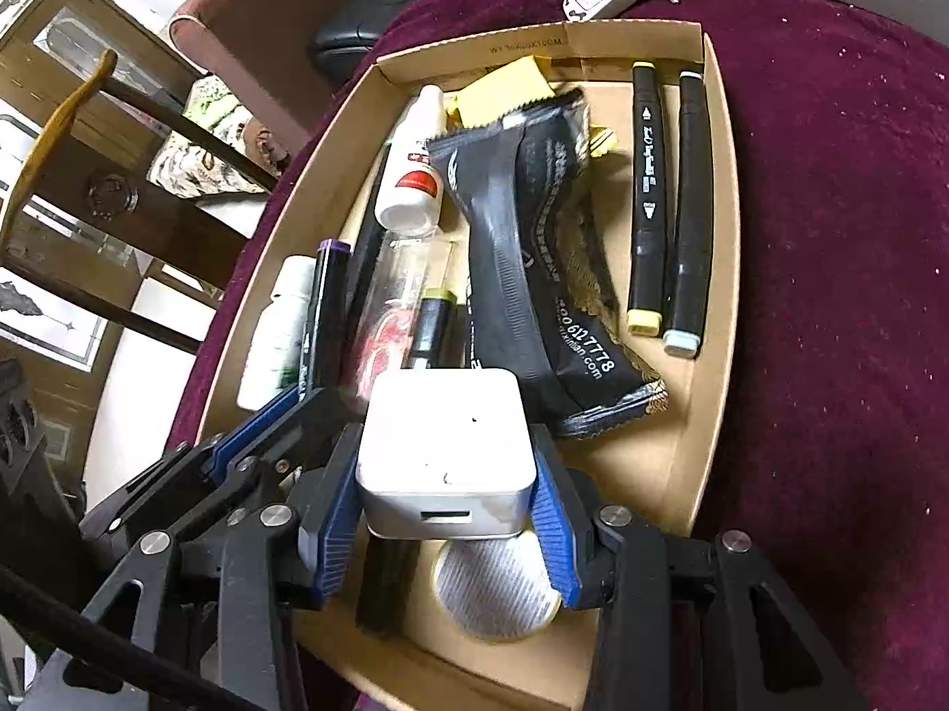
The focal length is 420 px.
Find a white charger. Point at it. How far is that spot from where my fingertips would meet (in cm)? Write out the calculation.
Where the fingertips would meet: at (446, 449), depth ≈ 12.9 cm
White charger: at (447, 466), depth ≈ 9.7 cm
Ahead = object depth − fingertip depth = 9.7 − 12.9 = -3.2 cm
Right of the fingertips ≈ 0.0 cm
Down from the fingertips ≈ -0.5 cm
Distance = √(ahead² + right² + down²) = √((-3.2)² + 0.0² + (-0.5)²) = 3.2 cm
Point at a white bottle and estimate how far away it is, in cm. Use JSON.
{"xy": [409, 202], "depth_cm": 17.6}
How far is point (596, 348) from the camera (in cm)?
11.8
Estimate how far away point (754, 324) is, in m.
0.122
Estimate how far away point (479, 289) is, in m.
0.133
